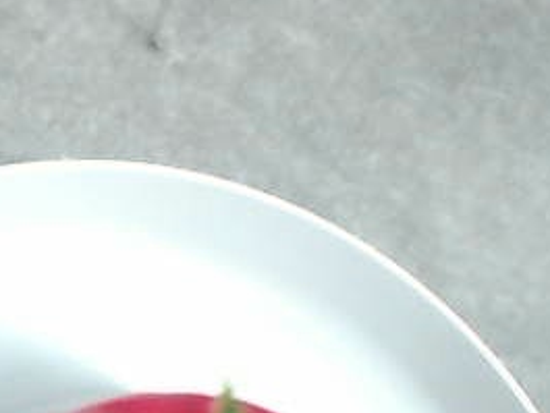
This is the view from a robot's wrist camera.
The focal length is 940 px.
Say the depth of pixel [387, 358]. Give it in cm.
Approx. 20.2 cm

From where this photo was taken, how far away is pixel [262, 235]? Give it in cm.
Approx. 19.9 cm

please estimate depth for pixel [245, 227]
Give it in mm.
Approx. 198 mm

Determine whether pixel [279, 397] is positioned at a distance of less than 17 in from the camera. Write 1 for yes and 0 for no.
1

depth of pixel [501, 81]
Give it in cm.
Approx. 27.1 cm

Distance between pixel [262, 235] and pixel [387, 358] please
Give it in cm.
Approx. 3.7 cm

